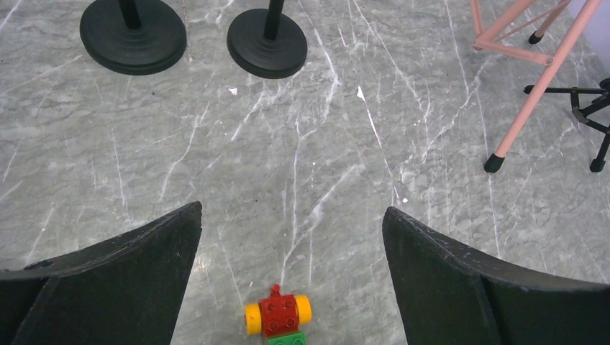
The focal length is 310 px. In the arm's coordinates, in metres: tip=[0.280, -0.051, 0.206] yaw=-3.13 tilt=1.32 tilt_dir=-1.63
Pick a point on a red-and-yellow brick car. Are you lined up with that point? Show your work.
Red-and-yellow brick car: at (278, 316)
Where the gripper would land, going straight down: (249, 265)
Offset right in the picture ≈ 0.027 m
Offset up in the picture ≈ -0.048 m
Picture right, in the arm's axes = (cos(yaw), sin(yaw)) = (cos(-3.13), sin(-3.13)) = (-1.000, -0.012)
Picture up, in the arm's axes = (-sin(yaw), cos(yaw)) = (0.012, -1.000)
Move = offset right × picture right + offset up × picture up = 0.027 × (-1.000, -0.012) + (-0.048) × (0.012, -1.000) = (-0.028, 0.048) m
Target = tip + move = (0.280, -0.051) + (-0.028, 0.048) = (0.252, -0.003) m
Length of the move = √((-0.028)² + 0.048²) = 0.056 m
Lined up (within 0.02 m)? 0.056 ≥ 0.02, so no
